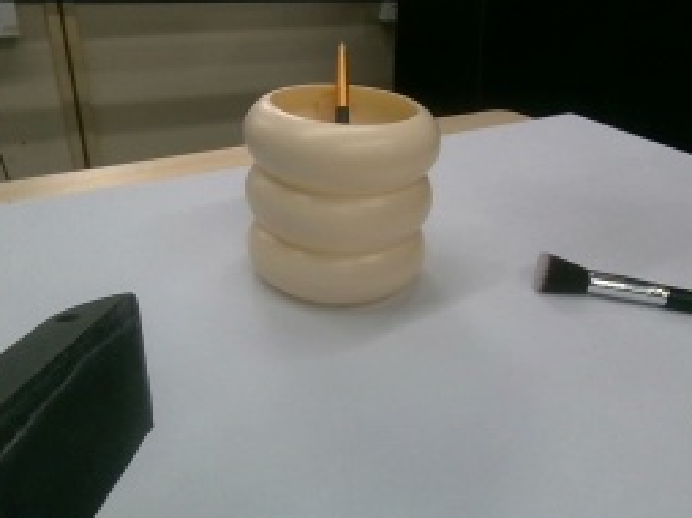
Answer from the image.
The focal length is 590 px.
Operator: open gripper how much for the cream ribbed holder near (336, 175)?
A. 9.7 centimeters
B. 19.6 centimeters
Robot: A
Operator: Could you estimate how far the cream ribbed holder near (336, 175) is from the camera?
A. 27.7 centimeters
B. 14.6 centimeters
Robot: A
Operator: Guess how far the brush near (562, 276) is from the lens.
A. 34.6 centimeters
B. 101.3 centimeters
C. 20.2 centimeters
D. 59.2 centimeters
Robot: A
